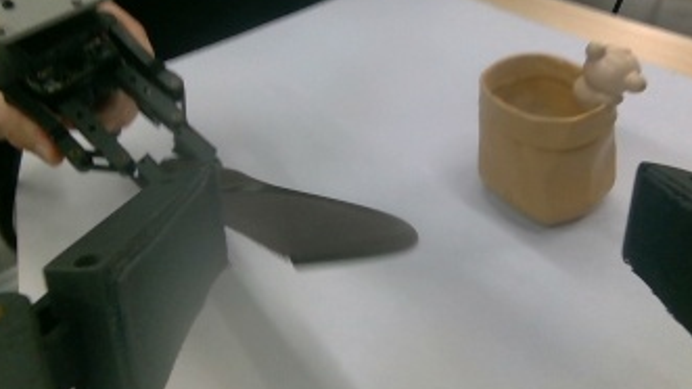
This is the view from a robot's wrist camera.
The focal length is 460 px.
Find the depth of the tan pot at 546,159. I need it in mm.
248 mm
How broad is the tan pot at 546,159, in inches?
2.9 in
